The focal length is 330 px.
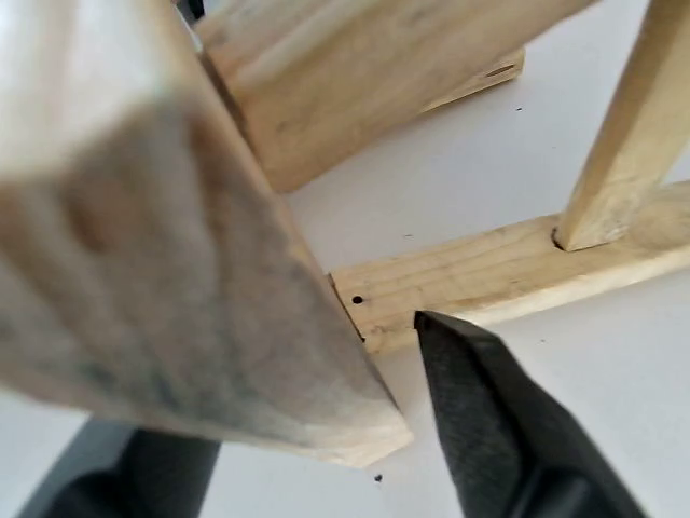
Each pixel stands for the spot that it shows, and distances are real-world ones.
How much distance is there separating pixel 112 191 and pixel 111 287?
14mm

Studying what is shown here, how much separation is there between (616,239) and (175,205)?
6.00 inches

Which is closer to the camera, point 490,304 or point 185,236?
point 185,236

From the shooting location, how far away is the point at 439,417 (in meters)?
0.08

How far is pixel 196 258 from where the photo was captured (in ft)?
0.16

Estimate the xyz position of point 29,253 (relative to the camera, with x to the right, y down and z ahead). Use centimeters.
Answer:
(-3.9, -0.4, 4.1)

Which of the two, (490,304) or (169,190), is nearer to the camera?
(169,190)

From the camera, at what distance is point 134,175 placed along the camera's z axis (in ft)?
0.13

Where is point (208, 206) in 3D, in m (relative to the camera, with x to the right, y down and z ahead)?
(-0.019, -0.012, 0.047)

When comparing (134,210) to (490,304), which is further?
(490,304)

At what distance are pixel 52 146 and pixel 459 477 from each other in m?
0.09

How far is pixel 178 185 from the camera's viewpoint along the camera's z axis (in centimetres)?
4.3

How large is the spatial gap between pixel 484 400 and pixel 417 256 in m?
0.09

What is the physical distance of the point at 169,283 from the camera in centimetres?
5.1

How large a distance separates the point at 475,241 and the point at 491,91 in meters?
0.16

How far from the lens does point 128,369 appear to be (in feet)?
0.18

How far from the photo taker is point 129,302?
1.96 inches

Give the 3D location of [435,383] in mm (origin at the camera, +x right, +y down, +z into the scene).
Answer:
(25, 25, 85)

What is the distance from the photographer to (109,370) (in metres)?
0.05

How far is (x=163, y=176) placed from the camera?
1.66 inches
